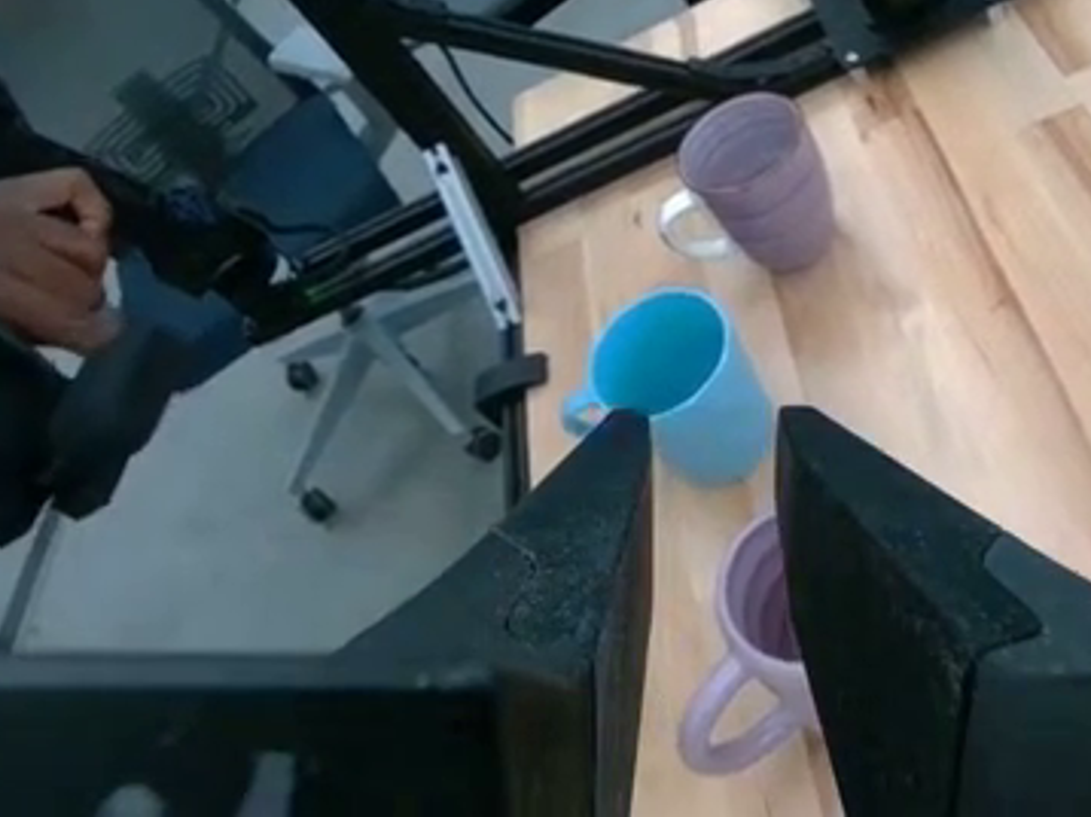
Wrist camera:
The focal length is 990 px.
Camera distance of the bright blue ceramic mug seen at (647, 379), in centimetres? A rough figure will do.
60 cm
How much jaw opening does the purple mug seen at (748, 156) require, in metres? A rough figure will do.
0.09 m
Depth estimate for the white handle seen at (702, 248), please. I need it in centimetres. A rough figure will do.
67 cm
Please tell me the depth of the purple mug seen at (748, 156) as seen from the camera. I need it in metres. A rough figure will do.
0.65 m
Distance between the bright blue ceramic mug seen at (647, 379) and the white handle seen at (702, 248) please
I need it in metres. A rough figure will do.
0.12 m
